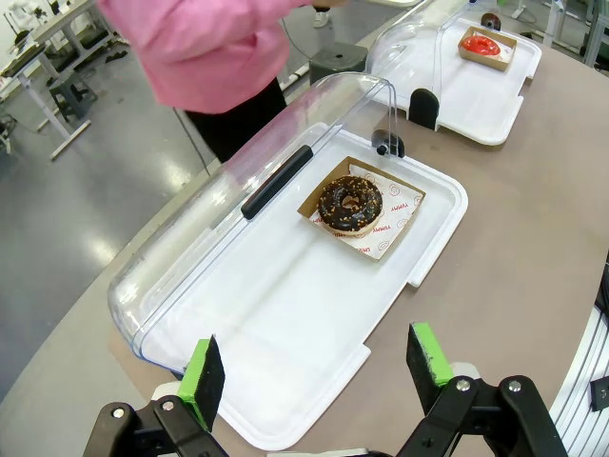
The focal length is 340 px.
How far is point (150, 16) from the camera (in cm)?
40.5
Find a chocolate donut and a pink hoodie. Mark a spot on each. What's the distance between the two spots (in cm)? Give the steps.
Chocolate donut: at (349, 205), depth ≈ 49.2 cm
Pink hoodie: at (229, 59), depth ≈ 56.0 cm
Offset across the image ≈ 33.9 cm
Depth offset = 56.0 - 49.2 = 6.8 cm
Straight-line distance = √(offset across the image² + depth offset²) = √(33.9² + 6.8²) = 34.6 cm
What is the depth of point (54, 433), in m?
1.223
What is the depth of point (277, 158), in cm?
33.8
